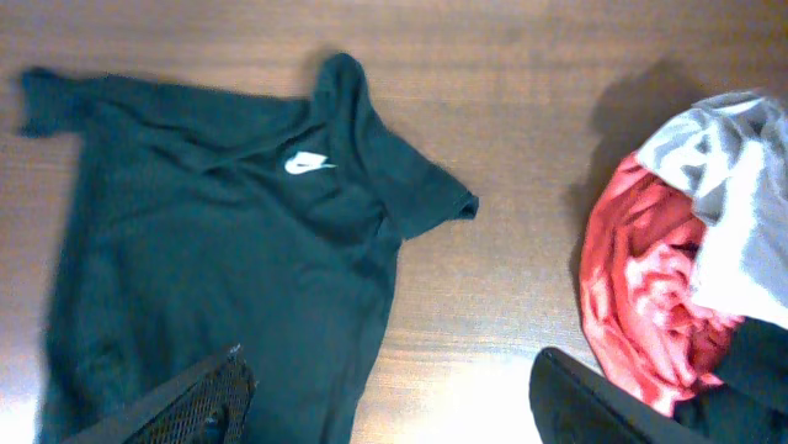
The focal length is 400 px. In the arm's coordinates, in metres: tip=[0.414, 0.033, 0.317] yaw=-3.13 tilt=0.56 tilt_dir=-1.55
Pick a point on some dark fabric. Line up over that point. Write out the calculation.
Dark fabric: at (736, 413)
Where the gripper would land: (393, 297)
Offset right in the picture: about 0.301 m
Offset up in the picture: about -0.095 m
Picture right, in the arm's axes = (cos(yaw), sin(yaw)) = (cos(-3.13), sin(-3.13)) = (-1.000, -0.012)
Picture up, in the arm's axes = (-sin(yaw), cos(yaw)) = (0.012, -1.000)
Move = offset right * picture right + offset up * picture up = 0.301 * (-1.000, -0.012) + (-0.095) * (0.012, -1.000) = (-0.302, 0.091) m
Target = tip + move = (0.414, 0.033) + (-0.302, 0.091) = (0.112, 0.124) m
Distance to move = sqrt((-0.302)^2 + 0.091^2) = 0.315 m
Lined up to begin with (within 0.02 m)? 0.315 >= 0.02, so no
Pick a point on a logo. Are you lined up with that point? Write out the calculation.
Logo: at (304, 162)
Where the gripper would land: (393, 297)
Offset right in the picture: about -0.095 m
Offset up in the picture: about 0.139 m
Picture right, in the arm's axes = (cos(yaw), sin(yaw)) = (cos(-3.13), sin(-3.13)) = (-1.000, -0.012)
Picture up, in the arm's axes = (-sin(yaw), cos(yaw)) = (0.012, -1.000)
Move = offset right * picture right + offset up * picture up = -0.095 * (-1.000, -0.012) + 0.139 * (0.012, -1.000) = (0.097, -0.138) m
Target = tip + move = (0.414, 0.033) + (0.097, -0.138) = (0.511, -0.105) m
Distance to move = sqrt(0.097^2 + (-0.138)^2) = 0.169 m
Lined up (within 0.02 m)? 0.169 >= 0.02, so no
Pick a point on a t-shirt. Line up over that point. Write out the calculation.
T-shirt: at (253, 197)
Where the gripper would land: (393, 297)
Offset right in the picture: about -0.150 m
Offset up in the picture: about 0.101 m
Picture right, in the arm's axes = (cos(yaw), sin(yaw)) = (cos(-3.13), sin(-3.13)) = (-1.000, -0.012)
Picture up, in the arm's axes = (-sin(yaw), cos(yaw)) = (0.012, -1.000)
Move = offset right * picture right + offset up * picture up = -0.150 * (-1.000, -0.012) + 0.101 * (0.012, -1.000) = (0.151, -0.099) m
Target = tip + move = (0.414, 0.033) + (0.151, -0.099) = (0.565, -0.066) m
Distance to move = sqrt(0.151^2 + (-0.099)^2) = 0.181 m
Lined up to begin with (within 0.02 m)? 0.181 >= 0.02, so no
